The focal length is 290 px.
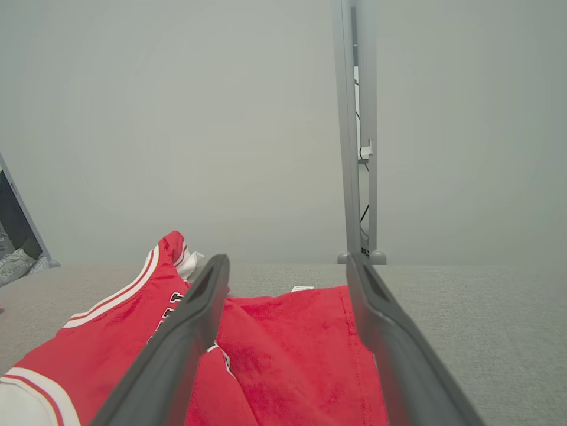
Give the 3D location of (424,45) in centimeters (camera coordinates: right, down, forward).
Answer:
(25.5, -30.3, 54.1)

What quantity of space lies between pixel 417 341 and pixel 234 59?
67.0 centimetres

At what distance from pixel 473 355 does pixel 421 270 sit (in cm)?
15.9

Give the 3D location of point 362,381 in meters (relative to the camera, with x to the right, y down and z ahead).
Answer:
(0.060, 0.129, 0.212)

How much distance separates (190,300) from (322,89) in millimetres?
601

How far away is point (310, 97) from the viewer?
616mm

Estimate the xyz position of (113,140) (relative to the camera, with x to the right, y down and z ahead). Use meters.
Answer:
(-0.429, -0.182, 0.743)

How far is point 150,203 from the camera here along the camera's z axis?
30.77 inches

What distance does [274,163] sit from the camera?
67.5cm

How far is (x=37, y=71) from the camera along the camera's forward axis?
2.365 ft

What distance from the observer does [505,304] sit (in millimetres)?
291

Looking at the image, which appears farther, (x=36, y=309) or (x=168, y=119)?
(x=168, y=119)

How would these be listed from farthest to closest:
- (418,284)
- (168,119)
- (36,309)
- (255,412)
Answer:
(168,119)
(36,309)
(418,284)
(255,412)

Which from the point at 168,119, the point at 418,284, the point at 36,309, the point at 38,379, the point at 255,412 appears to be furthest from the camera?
the point at 168,119

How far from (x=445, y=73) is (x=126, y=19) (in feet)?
2.16

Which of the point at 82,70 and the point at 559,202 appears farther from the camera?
the point at 82,70

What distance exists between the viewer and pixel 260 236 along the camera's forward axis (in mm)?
743

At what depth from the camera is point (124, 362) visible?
0.26 metres

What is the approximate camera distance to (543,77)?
504mm

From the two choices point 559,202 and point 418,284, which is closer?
point 418,284

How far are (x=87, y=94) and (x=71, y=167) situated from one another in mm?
209

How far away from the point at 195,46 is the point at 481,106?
577mm

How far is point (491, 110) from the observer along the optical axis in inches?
21.37
